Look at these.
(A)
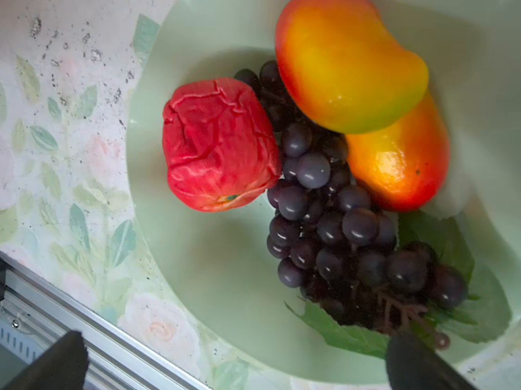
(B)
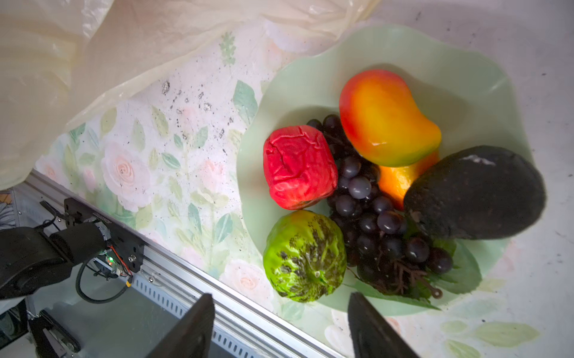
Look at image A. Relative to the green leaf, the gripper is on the left.
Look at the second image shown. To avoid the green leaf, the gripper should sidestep left.
